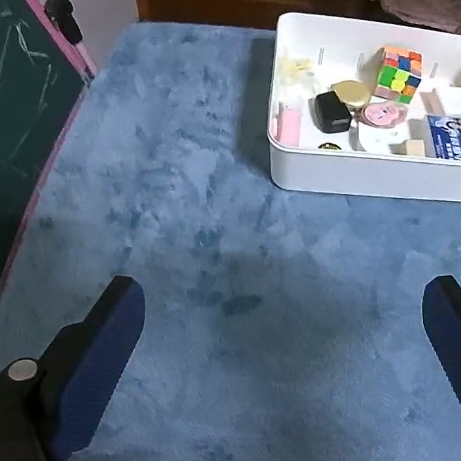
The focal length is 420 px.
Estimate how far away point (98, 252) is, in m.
0.41
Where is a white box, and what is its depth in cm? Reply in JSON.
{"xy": [345, 49], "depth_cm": 58.6}
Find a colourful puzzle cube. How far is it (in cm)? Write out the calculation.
Pixel: (402, 71)
Edge pixels: (379, 70), (420, 80)
Apparent span = sqrt((420 - 379)^2 + (80 - 70)^2) = 42 px
Actual span ≈ 5.7 cm
Distance from the camera = focal length * actual span / apparent span = 420 * 5.7 / 42 = 57.0 cm
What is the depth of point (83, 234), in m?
0.42
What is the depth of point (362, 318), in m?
0.40
